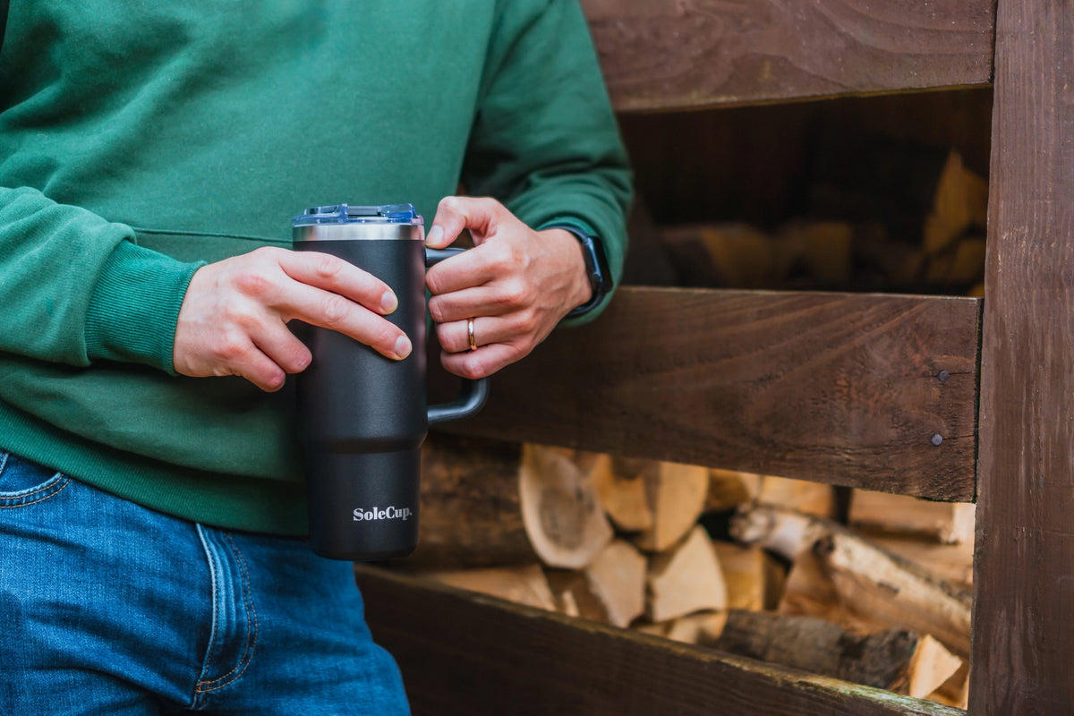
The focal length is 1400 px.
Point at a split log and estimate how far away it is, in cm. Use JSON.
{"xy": [833, 651], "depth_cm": 142.7}
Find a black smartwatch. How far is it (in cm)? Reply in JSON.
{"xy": [591, 268], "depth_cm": 122.5}
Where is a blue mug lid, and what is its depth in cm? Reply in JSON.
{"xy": [359, 215], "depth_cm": 102.3}
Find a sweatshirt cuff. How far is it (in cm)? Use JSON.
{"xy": [136, 306], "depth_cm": 102.5}
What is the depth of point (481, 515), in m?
1.549
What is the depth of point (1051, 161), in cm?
112.1
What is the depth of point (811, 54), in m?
1.238
